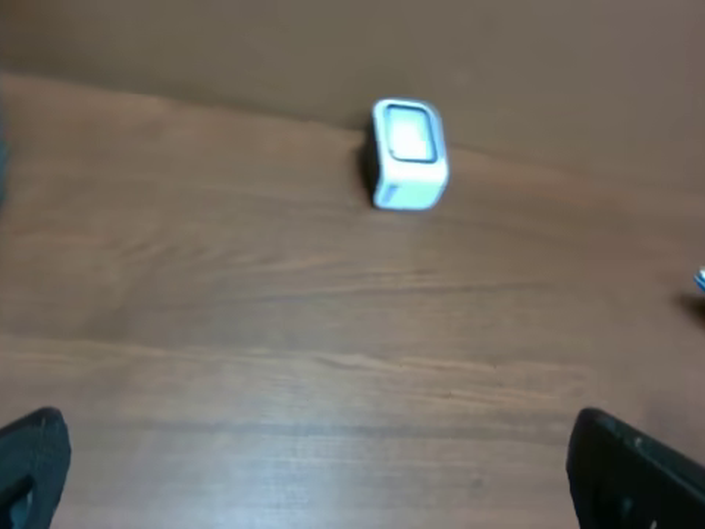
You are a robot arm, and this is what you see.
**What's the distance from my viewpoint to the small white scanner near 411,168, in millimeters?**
approximately 590 millimeters

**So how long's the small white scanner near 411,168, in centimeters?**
approximately 14.1 centimeters

